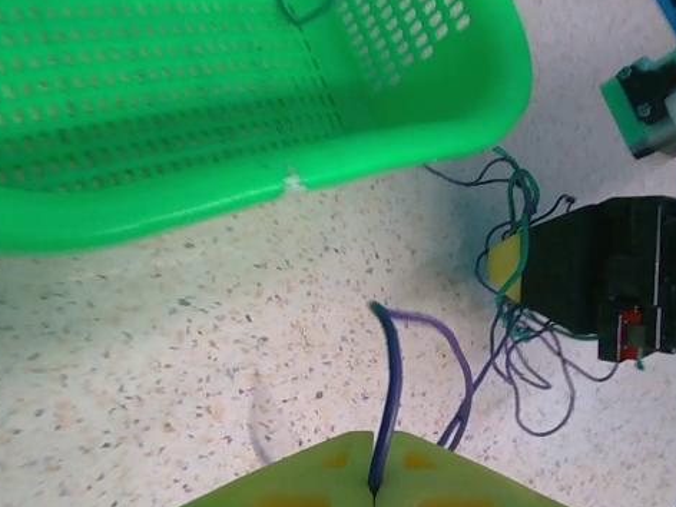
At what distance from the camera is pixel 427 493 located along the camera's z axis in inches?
2.74

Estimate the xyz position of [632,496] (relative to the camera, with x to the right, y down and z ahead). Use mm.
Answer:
(178, 147, 325)

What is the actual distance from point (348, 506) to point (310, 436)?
7.47 inches

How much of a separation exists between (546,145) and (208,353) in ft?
0.933

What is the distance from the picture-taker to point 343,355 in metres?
0.269

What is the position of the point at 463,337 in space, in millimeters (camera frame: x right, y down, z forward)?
(70, 46, 306)

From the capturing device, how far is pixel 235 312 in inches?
9.94

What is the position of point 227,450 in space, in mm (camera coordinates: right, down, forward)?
(-46, 81, 232)

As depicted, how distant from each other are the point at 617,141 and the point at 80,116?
1.291 feet

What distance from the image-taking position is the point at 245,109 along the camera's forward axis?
0.284 meters

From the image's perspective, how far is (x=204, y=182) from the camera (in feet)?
0.521

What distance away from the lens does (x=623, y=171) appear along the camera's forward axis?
43.2 centimetres

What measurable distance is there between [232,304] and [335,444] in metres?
0.176

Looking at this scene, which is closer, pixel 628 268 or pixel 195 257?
pixel 628 268

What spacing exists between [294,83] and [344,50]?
1.51 inches

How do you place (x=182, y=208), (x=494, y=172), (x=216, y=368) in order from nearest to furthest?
(x=182, y=208) < (x=216, y=368) < (x=494, y=172)

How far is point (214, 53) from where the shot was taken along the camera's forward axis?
0.286 metres

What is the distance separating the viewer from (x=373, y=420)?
0.266 m

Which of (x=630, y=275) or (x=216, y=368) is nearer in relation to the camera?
(x=630, y=275)

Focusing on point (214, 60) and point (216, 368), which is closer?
point (216, 368)

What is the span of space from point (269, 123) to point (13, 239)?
0.171 meters

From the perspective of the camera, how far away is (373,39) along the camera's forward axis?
0.302 meters

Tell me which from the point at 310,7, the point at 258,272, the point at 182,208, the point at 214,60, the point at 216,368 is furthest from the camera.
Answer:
the point at 310,7
